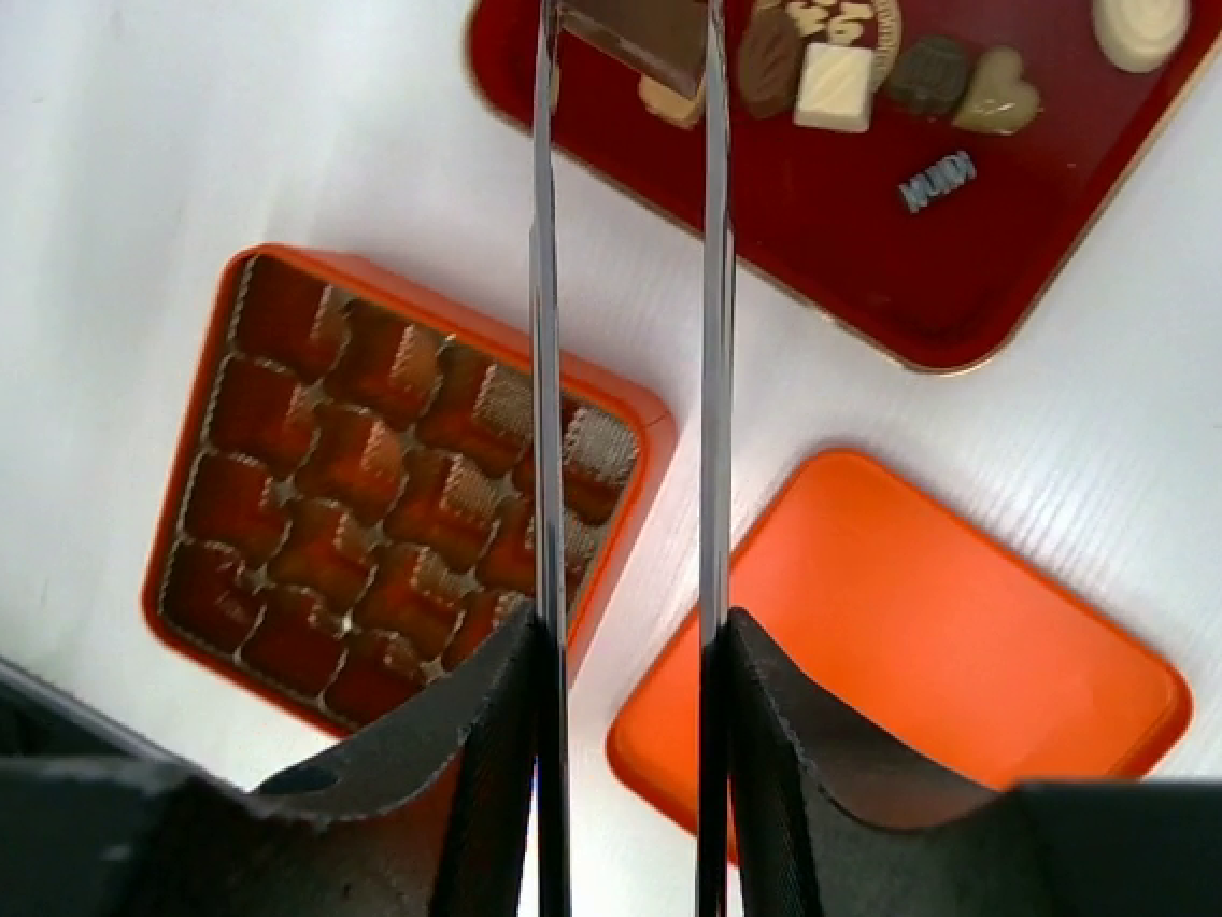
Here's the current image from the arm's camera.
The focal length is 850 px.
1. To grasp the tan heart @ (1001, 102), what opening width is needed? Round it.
1 in.
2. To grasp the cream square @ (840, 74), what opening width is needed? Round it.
1 in.
